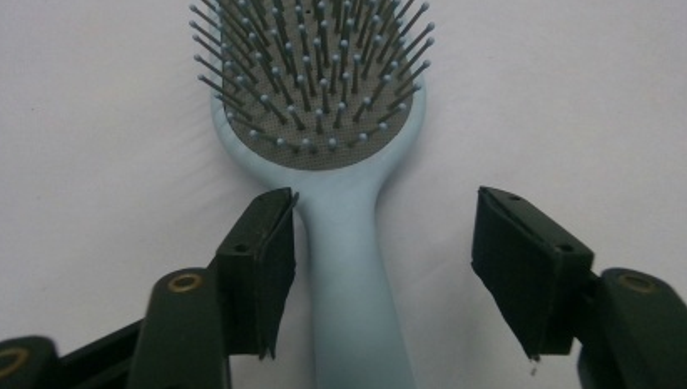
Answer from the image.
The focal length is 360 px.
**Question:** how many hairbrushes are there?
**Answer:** there's just one hairbrush.

**Question:** how far apart pixel (233,298) and the brush handle seen at (355,294)
A rough figure will do.
**Answer:** 3 cm

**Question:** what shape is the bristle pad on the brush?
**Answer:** it looks rounded, like an oval.

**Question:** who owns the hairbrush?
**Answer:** i can't tell who owns it from the photo.

**Question:** Give me the range from the camera to pixel (519,94). A rough figure will do.
**Answer:** 14 cm

**Question:** For the log: distance between pixel (519,94) and pixel (264,15)? A rough figure will do.
**Answer:** 10 cm

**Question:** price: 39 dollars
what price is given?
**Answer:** the price given is 39 dollars.

